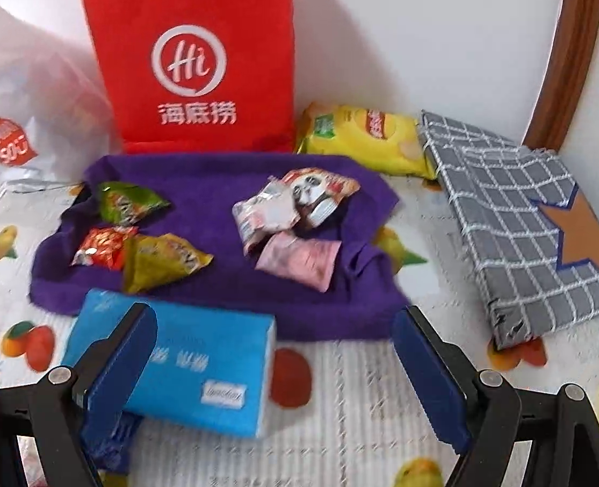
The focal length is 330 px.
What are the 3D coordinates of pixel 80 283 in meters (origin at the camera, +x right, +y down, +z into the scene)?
(-0.226, 0.046, 0.288)

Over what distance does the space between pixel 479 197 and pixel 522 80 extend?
29.3cm

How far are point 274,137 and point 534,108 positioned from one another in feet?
1.603

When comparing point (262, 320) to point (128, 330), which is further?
point (262, 320)

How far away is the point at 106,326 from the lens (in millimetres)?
208

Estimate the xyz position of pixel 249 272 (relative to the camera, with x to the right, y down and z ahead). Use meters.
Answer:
(-0.048, 0.028, 0.313)

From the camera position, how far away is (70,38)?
1.116ft

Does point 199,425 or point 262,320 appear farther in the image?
point 262,320

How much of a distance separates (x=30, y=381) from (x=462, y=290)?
1.434 feet

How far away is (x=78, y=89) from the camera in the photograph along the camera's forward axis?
0.331 meters

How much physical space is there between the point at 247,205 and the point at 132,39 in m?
0.224

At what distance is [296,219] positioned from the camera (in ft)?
1.002

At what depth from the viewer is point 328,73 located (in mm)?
431

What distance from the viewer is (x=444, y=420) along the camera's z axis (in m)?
0.074

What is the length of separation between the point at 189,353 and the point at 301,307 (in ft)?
0.309

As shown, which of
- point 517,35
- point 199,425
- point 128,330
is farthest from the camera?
point 517,35

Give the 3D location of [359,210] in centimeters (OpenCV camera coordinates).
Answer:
(6.1, -3.2, 33.1)

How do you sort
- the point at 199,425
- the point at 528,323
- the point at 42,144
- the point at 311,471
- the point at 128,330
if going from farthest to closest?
the point at 42,144 > the point at 528,323 > the point at 311,471 > the point at 199,425 > the point at 128,330

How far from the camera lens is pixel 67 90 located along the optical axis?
1.028 feet

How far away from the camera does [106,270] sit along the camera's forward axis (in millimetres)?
301

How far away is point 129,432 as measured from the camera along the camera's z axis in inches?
7.93

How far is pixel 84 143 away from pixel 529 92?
716 mm

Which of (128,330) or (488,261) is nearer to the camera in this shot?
(128,330)
